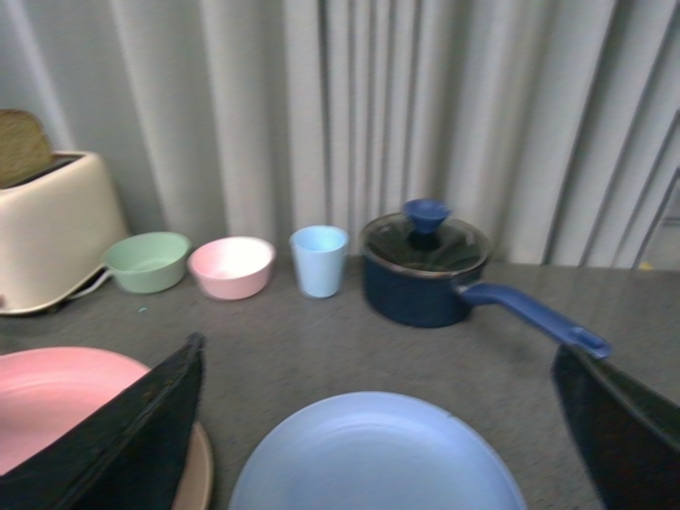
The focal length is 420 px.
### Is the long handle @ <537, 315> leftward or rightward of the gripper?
right

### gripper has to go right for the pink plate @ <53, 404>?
nope

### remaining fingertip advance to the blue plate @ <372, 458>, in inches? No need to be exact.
roughly 6 in

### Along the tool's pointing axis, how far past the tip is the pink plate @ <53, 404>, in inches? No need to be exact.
roughly 8 in

